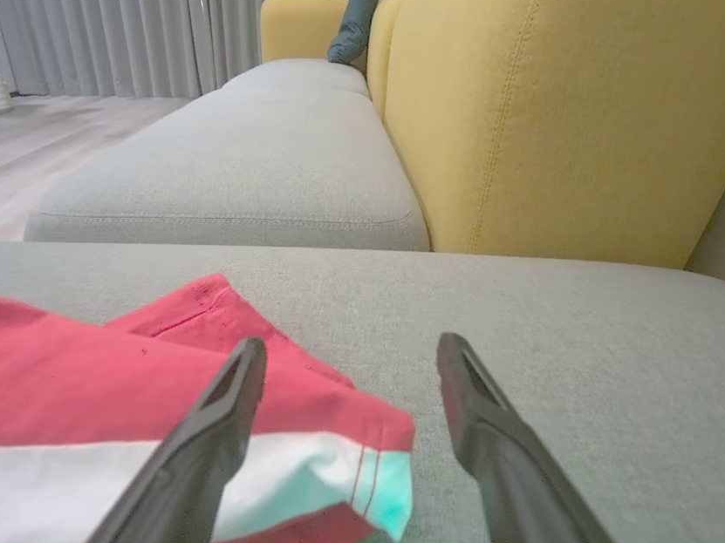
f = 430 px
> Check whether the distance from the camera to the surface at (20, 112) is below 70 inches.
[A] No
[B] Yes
[A] No
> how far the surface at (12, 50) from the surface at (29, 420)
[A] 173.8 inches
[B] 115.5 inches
[A] 173.8 inches
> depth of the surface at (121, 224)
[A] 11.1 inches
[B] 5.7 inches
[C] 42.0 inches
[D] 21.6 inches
[D] 21.6 inches
